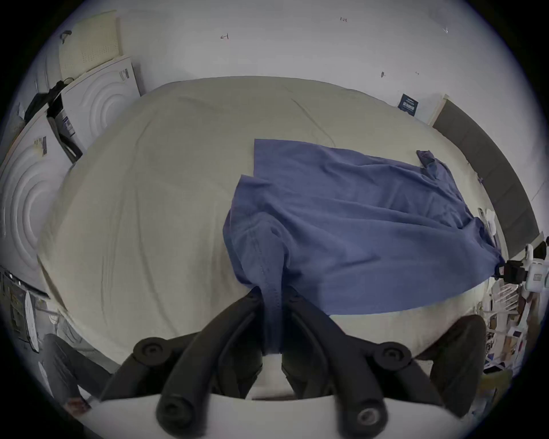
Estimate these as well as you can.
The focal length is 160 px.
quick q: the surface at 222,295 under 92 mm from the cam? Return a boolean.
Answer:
false
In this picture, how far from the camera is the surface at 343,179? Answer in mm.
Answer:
230
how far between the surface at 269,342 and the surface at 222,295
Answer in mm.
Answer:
86
